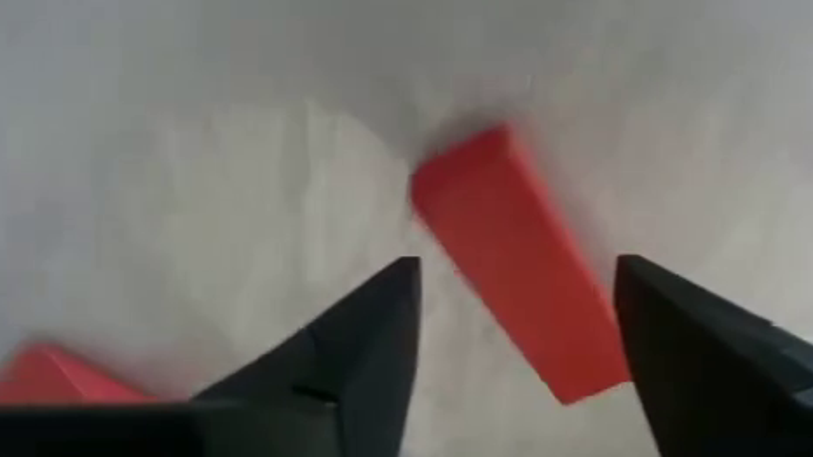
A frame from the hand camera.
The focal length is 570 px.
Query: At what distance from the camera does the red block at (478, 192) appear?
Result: 13 cm
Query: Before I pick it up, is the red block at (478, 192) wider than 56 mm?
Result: nope
